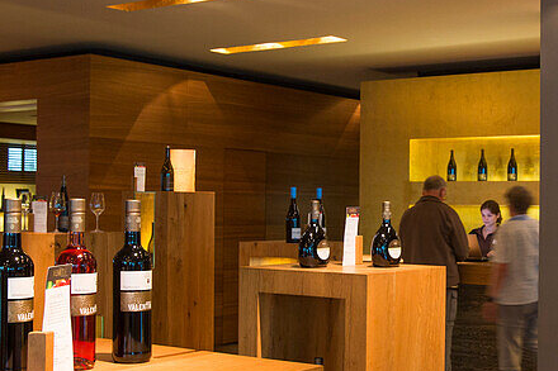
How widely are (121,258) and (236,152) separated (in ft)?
24.2

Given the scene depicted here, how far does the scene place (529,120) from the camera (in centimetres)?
812

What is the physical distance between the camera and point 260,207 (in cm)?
1006

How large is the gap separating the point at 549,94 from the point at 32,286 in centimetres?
383

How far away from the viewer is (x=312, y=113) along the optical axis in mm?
10708

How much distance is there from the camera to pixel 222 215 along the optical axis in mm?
9652

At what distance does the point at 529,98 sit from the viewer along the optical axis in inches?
320

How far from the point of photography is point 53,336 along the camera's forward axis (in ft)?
6.40

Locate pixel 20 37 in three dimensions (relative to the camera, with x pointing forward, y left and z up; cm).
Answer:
(851, 224, 130)

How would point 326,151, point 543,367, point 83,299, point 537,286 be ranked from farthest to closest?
point 326,151 > point 537,286 > point 543,367 > point 83,299

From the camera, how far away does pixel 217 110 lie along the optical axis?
956cm

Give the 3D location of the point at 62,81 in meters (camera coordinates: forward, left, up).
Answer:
(8.74, 1.94, 0.94)

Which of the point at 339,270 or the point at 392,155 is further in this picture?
the point at 392,155

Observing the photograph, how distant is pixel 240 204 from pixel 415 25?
127 inches

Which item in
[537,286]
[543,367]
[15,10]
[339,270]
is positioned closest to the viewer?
[339,270]

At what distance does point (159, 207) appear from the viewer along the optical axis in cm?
407

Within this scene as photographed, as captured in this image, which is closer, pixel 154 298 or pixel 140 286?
pixel 140 286

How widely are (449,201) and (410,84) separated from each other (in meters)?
1.26

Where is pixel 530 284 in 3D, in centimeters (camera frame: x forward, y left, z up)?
(620, -175, -69)

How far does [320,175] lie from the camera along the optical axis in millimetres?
10846

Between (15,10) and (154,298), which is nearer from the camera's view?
(154,298)

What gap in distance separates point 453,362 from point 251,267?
4.56 meters

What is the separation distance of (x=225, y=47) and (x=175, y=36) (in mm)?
645
